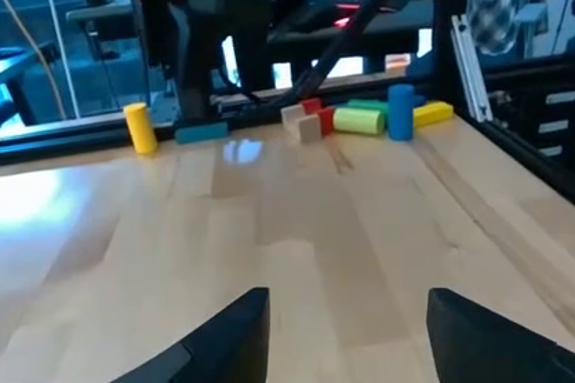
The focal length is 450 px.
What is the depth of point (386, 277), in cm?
33.1
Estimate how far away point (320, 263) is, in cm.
35.4
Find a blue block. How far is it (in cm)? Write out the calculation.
Location: (400, 95)
Opposite edges: (399, 141), (402, 84)
Size in pixels = sqrt((402 - 399)^2 + (141 - 84)^2) = 57 px
Real size: about 6.4 cm
Depth = focal length * real size / size in pixels = 450 * 6.4 / 57 = 50.5 cm
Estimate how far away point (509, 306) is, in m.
0.293
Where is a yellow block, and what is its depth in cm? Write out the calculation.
Location: (141, 127)
Opposite edges: (133, 104), (148, 153)
Size in pixels = sqrt((148 - 133)^2 + (153 - 104)^2) = 51 px
Real size: about 6.4 cm
Depth = focal length * real size / size in pixels = 450 * 6.4 / 51 = 56.5 cm
